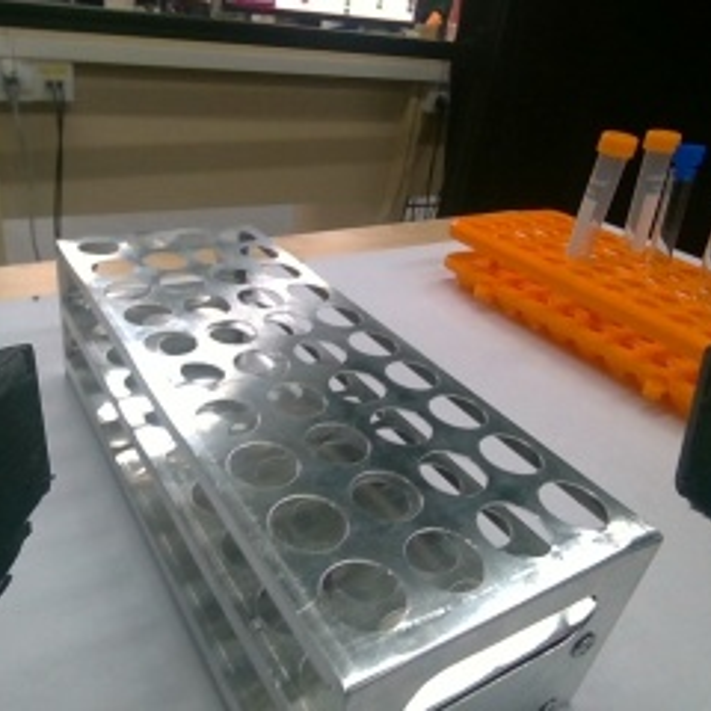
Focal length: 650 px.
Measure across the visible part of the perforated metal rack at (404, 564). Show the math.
Physical size ≈ 12.0 cm
Edges: (194, 630), (408, 347)
Apparent size = √((408 - 194)² + (630 - 347)²) = 355 px
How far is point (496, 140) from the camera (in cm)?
150.7
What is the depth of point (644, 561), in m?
0.170
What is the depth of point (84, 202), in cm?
156.5
